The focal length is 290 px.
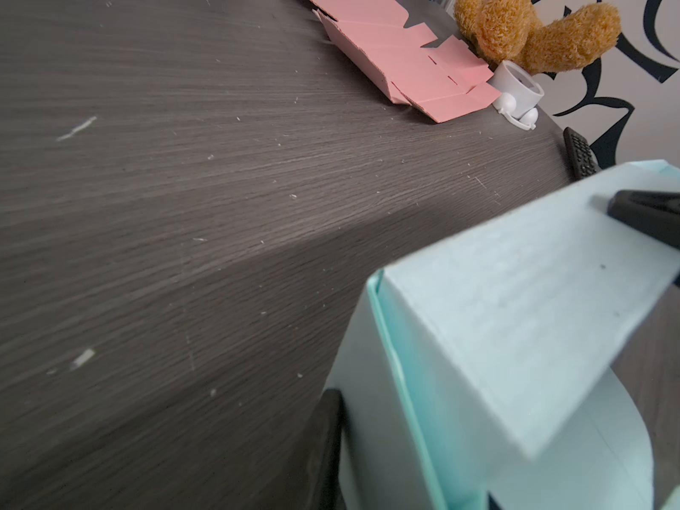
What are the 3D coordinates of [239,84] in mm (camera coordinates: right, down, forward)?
(-76, -125, 229)

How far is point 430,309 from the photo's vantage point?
0.188 ft

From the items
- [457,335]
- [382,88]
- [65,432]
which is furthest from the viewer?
[382,88]

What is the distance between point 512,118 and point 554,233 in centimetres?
43.0

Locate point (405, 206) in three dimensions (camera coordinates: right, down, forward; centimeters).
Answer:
(5.5, -3.7, 22.7)

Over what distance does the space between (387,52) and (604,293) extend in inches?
15.45

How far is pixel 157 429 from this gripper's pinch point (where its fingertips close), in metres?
0.082

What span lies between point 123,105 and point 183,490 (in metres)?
0.190

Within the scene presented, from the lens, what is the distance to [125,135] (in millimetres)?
174

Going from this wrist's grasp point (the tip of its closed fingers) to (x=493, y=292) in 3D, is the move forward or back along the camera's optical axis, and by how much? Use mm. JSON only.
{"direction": "back", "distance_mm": 34}

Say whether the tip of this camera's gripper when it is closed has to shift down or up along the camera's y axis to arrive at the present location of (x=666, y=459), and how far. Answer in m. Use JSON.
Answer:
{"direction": "down", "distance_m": 0.095}

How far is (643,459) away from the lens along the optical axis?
176 millimetres

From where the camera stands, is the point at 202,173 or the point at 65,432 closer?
the point at 65,432

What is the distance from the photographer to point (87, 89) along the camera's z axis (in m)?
0.181

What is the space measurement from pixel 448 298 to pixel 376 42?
0.404m

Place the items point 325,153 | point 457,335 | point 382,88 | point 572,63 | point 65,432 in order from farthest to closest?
point 572,63, point 382,88, point 325,153, point 65,432, point 457,335

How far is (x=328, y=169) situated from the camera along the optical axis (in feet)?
0.710

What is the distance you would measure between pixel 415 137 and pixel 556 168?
0.264 meters

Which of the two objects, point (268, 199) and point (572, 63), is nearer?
point (268, 199)

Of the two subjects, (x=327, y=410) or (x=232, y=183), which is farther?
(x=232, y=183)

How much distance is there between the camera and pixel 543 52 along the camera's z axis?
1.289 feet

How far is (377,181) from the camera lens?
230mm

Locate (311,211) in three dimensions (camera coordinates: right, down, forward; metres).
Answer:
(-0.017, -0.027, 0.192)

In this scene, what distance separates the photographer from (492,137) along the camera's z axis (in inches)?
13.96

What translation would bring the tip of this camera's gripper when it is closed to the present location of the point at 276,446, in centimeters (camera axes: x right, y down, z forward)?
(-3.7, 2.7, 3.0)

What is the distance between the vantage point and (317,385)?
0.142m

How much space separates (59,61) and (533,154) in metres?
0.483
